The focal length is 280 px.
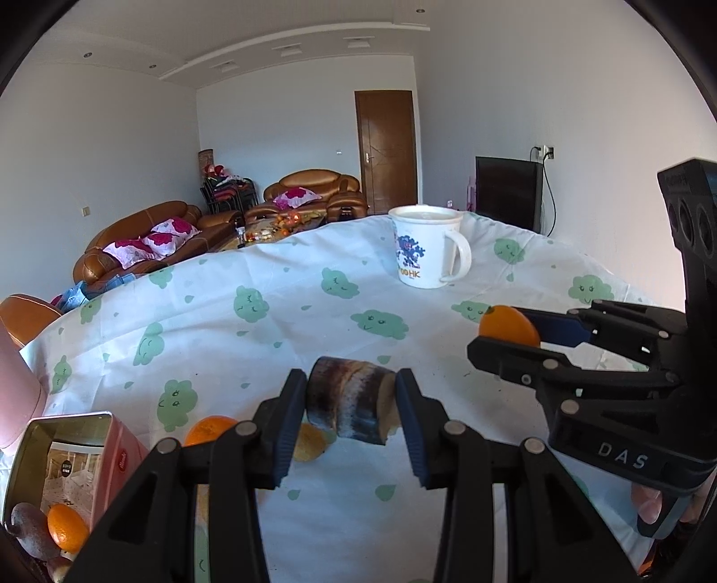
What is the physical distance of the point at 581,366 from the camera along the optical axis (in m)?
0.191

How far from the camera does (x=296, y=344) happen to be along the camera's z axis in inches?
10.36

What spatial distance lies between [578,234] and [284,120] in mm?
4050

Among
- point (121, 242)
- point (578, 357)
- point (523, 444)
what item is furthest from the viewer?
point (121, 242)

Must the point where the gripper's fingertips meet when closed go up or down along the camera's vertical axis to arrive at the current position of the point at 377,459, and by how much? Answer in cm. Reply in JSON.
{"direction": "down", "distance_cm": 6.2}

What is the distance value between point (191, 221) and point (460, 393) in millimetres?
3567

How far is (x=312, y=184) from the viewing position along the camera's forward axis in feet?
11.314

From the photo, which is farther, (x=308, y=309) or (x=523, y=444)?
(x=308, y=309)

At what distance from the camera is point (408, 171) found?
151.28 inches

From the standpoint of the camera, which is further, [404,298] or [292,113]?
[292,113]

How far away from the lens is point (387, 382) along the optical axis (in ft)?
0.371

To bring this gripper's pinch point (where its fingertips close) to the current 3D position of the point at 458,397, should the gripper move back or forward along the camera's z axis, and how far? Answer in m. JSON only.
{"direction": "forward", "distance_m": 0.060}

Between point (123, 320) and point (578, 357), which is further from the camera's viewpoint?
point (123, 320)

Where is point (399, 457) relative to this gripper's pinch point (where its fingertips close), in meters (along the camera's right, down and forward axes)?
(0.031, 0.061, 0.023)

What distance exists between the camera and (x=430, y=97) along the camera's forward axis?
2725mm

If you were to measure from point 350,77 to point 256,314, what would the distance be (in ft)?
14.499

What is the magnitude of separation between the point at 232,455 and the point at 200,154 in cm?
487.2

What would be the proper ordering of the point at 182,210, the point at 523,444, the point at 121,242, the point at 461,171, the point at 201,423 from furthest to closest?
the point at 182,210 → the point at 461,171 → the point at 121,242 → the point at 201,423 → the point at 523,444

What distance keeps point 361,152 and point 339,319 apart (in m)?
4.129

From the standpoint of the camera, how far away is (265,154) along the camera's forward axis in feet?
11.841

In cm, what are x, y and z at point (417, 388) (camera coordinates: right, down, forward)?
(2.6, 3.2, 10.0)

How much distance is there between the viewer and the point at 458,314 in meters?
0.291

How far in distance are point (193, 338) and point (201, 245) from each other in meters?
2.489

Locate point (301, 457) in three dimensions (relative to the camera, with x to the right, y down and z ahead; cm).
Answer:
(-3.0, 9.3, 14.9)

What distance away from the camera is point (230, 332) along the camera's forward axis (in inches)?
11.17

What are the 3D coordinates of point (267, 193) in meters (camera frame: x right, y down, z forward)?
(-1.181, -1.595, 3.521)

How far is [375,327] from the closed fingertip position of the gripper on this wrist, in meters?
0.152
